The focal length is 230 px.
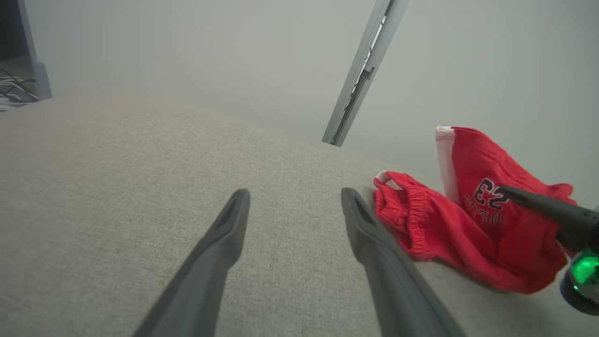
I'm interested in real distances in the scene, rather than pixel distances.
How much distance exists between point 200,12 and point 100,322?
72.2cm

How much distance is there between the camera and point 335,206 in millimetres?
276

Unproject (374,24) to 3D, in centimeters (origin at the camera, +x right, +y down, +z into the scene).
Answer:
(19.7, -40.1, 58.3)

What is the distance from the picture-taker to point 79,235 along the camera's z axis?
167 mm

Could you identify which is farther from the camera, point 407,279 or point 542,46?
point 542,46

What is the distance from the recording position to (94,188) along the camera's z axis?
203mm

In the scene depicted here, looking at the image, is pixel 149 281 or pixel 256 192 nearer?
pixel 149 281

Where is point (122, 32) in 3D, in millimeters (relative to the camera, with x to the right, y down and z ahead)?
(-512, -423, 640)

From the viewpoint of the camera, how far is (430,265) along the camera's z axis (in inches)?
9.46

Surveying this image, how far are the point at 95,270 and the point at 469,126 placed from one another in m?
0.89

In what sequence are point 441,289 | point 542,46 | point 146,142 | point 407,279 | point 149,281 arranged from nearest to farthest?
point 407,279 → point 149,281 → point 441,289 → point 146,142 → point 542,46

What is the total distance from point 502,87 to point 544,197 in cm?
61.3

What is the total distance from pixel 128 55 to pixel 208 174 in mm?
692

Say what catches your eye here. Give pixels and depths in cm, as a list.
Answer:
- garment [468,224]: 24.1 cm

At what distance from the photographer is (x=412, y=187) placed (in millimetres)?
250

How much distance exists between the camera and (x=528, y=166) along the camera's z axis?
73.6cm

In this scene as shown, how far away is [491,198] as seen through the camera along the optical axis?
243 mm

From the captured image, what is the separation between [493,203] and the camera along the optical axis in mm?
241
